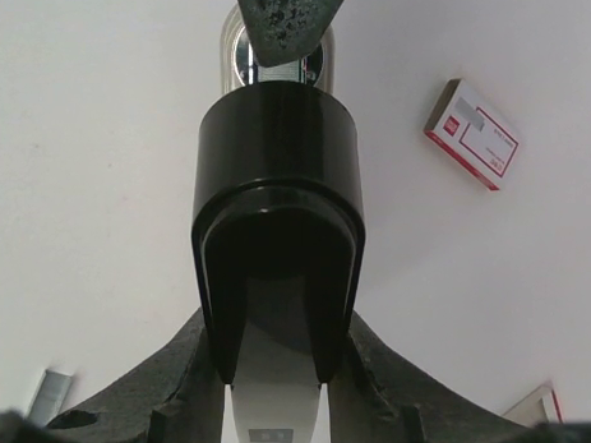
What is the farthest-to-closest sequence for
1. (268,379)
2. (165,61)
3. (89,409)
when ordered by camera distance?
1. (165,61)
2. (268,379)
3. (89,409)

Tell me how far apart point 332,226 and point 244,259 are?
16 mm

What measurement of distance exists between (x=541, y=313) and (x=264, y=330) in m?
0.354

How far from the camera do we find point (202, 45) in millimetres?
281

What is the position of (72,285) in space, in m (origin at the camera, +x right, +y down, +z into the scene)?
(-0.106, 0.030, 0.257)

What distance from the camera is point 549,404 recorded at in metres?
0.408

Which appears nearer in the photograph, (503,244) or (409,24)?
(409,24)

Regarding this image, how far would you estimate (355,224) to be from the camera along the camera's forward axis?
92mm

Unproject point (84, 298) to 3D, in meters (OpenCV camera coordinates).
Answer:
(-0.102, 0.037, 0.260)

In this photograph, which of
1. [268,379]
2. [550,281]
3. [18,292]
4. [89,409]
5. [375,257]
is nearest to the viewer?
[89,409]

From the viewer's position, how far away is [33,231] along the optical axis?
0.249 metres

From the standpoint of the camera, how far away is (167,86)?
0.274 m

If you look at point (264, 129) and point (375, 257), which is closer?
point (264, 129)

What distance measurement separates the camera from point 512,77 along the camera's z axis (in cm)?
37.8

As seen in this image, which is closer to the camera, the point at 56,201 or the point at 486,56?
the point at 56,201

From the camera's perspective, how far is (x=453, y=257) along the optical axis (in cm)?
36.3

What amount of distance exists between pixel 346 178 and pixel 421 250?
26.9 centimetres

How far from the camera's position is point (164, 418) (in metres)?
0.071

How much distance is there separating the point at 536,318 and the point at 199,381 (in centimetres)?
37.1

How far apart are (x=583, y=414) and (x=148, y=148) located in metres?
0.391

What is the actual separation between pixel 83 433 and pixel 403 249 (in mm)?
297

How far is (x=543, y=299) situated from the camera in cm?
40.3

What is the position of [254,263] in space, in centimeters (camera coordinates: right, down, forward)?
(-0.7, 0.7, 9.2)
